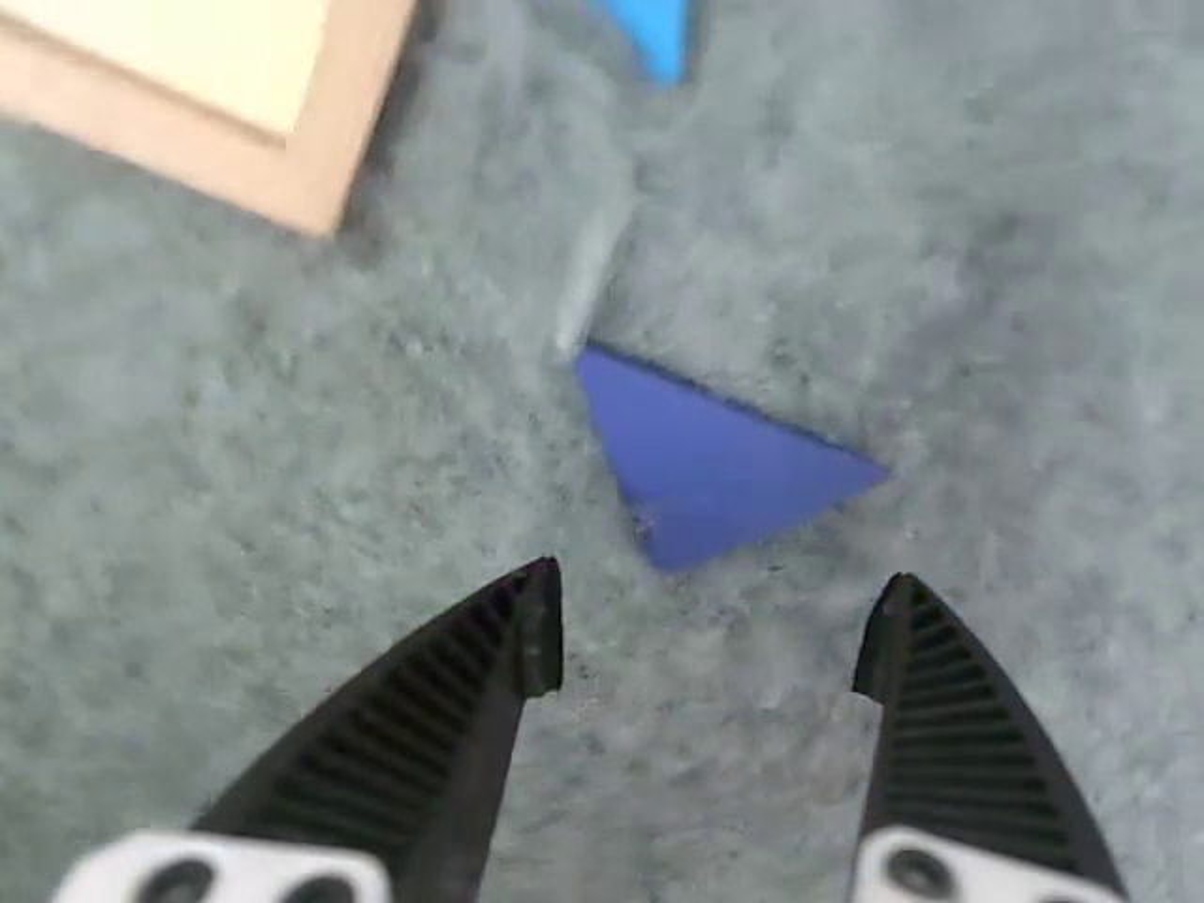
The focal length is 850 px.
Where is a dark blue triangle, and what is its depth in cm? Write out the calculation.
Location: (725, 471)
Edges: (667, 568), (737, 401)
Size in pixels = √((737 − 667)² + (568 − 401)²) = 181 px
Actual size ≈ 3.5 cm
Distance from the camera = focal length × actual size / size in pixels = 850 × 3.5 / 181 = 16.4 cm
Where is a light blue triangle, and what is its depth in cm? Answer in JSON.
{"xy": [653, 29], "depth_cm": 12.9}
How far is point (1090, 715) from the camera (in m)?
0.207
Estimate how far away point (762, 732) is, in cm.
18.9
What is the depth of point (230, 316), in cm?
13.9
